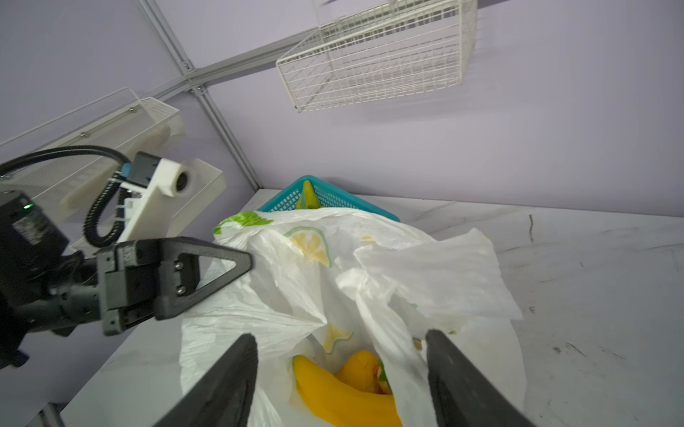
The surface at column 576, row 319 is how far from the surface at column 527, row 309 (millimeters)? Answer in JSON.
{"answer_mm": 58}
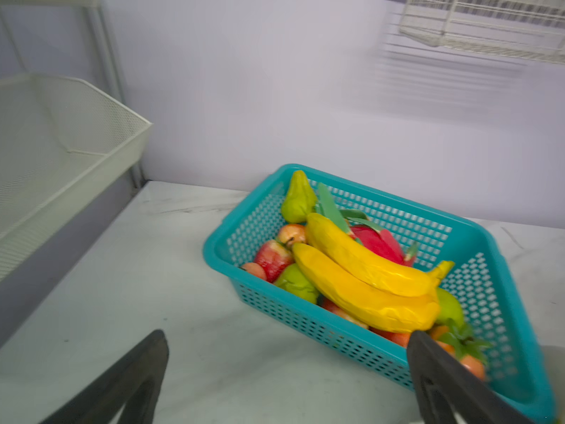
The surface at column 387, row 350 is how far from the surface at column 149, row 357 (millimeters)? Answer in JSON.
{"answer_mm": 198}
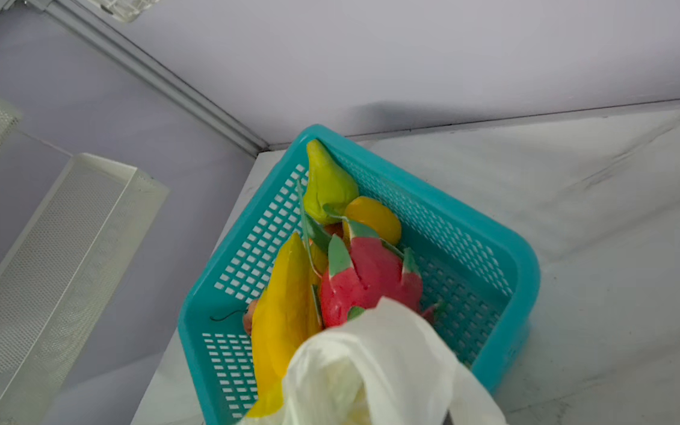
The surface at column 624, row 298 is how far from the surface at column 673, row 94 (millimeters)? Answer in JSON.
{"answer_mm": 187}
